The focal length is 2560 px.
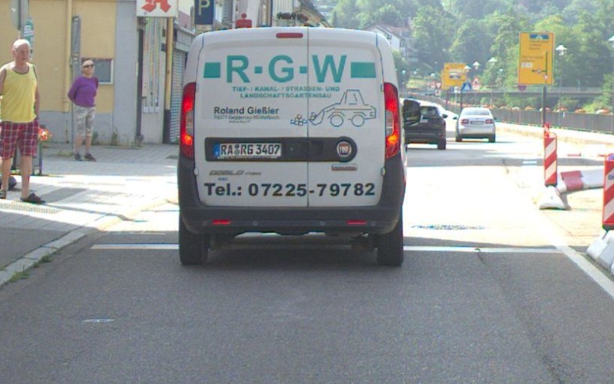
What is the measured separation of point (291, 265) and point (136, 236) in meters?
3.78

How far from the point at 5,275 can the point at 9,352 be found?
4.39 metres

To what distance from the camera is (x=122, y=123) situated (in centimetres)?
5246

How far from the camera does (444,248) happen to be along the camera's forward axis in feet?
71.2

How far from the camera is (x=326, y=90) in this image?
62.8 ft

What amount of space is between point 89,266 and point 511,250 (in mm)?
4053

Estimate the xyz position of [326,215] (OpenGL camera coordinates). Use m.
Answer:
(0.14, -0.18, -19.07)

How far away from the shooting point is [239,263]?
65.2ft

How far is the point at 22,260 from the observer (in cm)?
1963

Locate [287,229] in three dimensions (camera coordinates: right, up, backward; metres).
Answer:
(-0.14, -0.28, -19.07)

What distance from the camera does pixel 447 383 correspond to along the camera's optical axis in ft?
41.4

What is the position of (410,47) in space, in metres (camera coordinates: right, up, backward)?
(0.77, 1.07, -19.18)

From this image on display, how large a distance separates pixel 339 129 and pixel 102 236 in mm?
4579

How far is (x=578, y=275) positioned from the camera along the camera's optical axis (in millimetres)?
19224

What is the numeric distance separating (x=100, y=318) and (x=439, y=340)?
2.41 m

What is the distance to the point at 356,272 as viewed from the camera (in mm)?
19301

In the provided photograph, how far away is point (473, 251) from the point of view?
2139 centimetres

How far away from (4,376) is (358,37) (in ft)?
23.0
